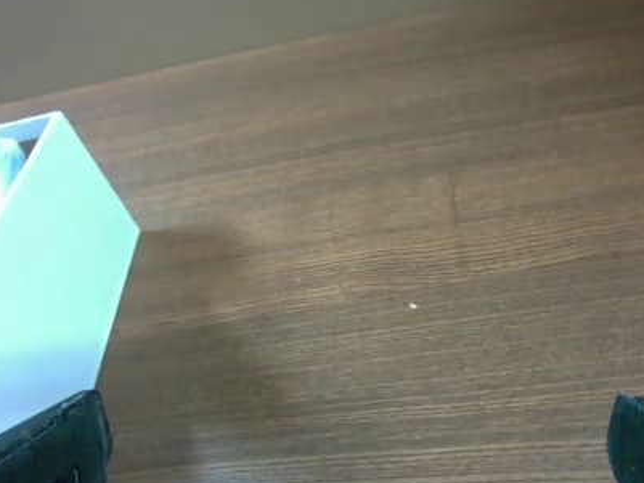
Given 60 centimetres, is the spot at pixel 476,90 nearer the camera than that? Yes
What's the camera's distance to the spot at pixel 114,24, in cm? 58.0
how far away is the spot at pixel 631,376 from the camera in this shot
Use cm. 23.1
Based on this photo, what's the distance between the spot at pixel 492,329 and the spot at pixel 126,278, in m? 0.243
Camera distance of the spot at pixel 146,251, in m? 0.383
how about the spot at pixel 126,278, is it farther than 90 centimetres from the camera No
